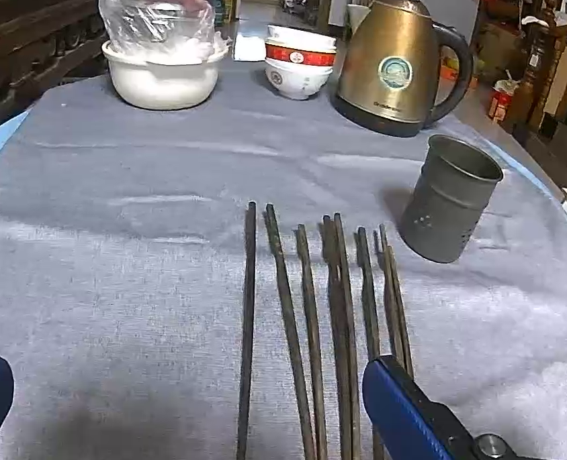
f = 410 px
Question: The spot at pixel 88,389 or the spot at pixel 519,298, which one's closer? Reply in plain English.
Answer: That would be the spot at pixel 88,389.

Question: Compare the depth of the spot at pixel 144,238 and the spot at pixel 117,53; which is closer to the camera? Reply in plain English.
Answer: The spot at pixel 144,238.

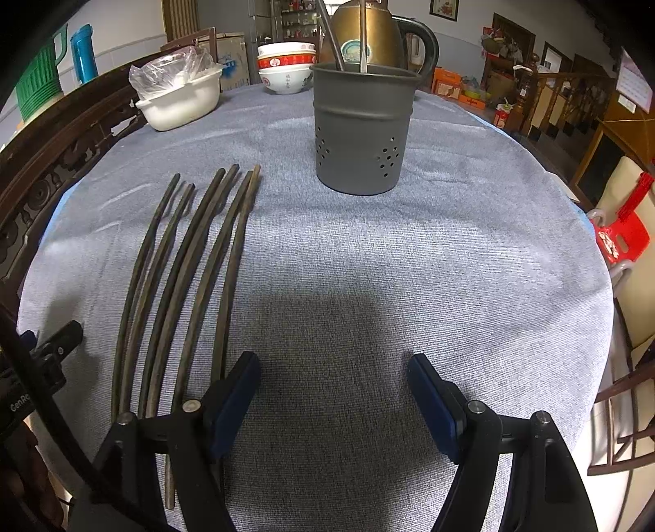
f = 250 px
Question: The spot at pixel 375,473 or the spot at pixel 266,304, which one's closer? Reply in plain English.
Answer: That would be the spot at pixel 375,473.

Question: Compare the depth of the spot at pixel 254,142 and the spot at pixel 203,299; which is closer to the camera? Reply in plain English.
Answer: The spot at pixel 203,299.

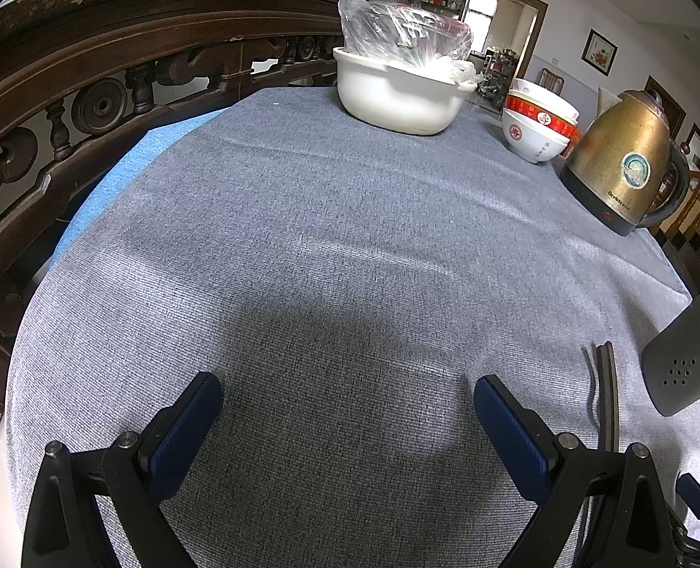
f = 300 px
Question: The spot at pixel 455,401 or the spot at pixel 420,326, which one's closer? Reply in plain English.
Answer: That would be the spot at pixel 455,401.

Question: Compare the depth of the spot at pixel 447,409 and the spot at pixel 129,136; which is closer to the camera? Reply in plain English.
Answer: The spot at pixel 447,409.

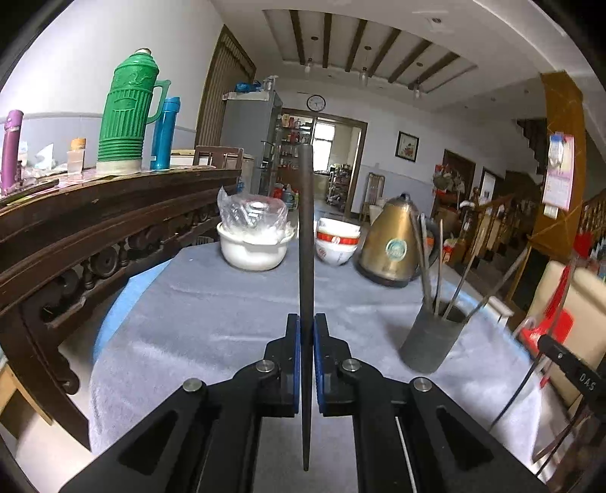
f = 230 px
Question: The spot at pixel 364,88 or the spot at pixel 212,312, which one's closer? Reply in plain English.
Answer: That would be the spot at pixel 212,312.

